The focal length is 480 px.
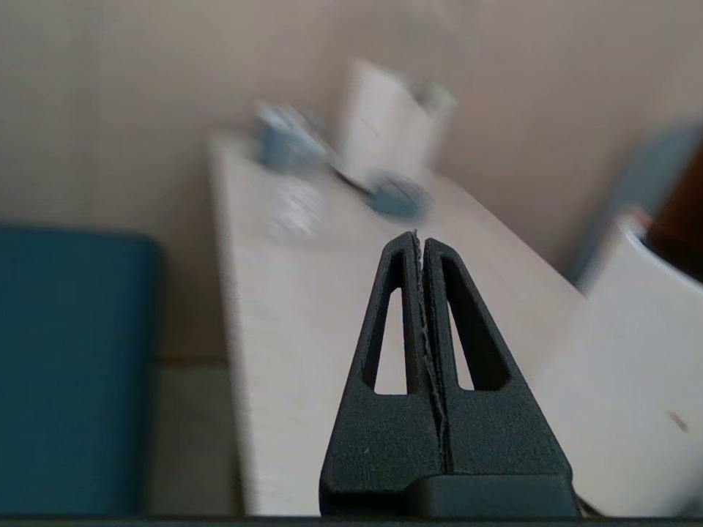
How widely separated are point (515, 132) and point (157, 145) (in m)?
1.037

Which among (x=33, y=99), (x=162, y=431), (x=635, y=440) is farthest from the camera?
(x=162, y=431)

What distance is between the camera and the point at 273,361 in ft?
1.721

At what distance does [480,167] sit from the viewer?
1498 millimetres

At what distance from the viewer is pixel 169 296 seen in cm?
148.4

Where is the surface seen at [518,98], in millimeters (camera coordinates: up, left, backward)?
(492, -497, -1395)

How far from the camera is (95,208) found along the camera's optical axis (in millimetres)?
1283

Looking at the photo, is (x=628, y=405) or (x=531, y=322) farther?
(x=531, y=322)

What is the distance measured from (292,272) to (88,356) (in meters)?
0.468

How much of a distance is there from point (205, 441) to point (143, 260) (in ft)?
1.753

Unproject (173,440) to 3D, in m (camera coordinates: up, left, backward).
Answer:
(-0.488, 0.487, -1.319)

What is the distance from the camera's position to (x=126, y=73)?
111.1 centimetres

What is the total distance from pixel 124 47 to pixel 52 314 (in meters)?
0.601

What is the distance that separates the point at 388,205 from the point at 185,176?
0.614 m

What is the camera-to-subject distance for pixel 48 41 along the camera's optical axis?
103.8 centimetres

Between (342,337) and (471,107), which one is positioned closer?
(342,337)

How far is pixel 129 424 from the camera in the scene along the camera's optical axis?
2.564 feet

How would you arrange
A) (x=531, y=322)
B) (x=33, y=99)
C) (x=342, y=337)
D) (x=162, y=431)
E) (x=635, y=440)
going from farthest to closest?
(x=162, y=431) → (x=33, y=99) → (x=531, y=322) → (x=342, y=337) → (x=635, y=440)

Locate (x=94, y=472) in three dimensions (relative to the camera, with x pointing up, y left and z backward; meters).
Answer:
(-0.304, 0.372, -0.698)

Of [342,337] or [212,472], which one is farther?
[212,472]

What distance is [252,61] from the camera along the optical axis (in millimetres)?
1166

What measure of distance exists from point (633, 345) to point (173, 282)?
132.3cm

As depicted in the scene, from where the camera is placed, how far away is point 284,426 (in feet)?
1.481
